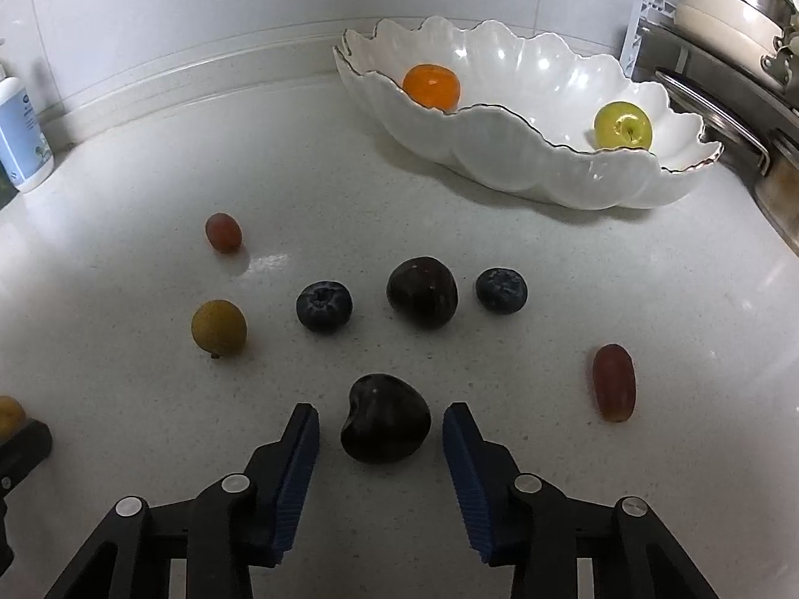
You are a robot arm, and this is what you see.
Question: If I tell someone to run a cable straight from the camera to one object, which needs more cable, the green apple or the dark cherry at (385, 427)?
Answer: The green apple

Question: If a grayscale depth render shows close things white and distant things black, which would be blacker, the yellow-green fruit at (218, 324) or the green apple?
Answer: The green apple

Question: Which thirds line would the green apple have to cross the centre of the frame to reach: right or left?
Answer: Left

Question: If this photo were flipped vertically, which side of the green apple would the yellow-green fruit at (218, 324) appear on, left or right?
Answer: Left

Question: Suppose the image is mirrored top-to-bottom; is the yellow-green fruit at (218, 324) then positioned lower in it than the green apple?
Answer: No

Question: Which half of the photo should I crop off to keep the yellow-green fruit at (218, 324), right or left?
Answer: Right

